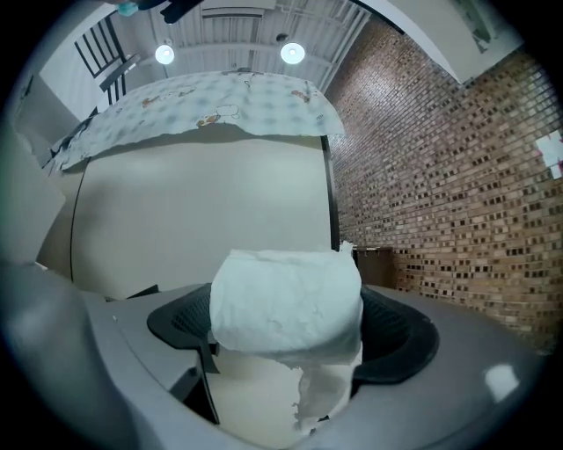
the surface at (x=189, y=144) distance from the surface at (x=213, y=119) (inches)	3.5
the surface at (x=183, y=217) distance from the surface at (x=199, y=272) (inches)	4.8
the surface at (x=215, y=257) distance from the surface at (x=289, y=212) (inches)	7.2
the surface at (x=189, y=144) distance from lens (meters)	0.269
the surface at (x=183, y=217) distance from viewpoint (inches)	9.6
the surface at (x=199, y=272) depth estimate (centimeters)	23.4
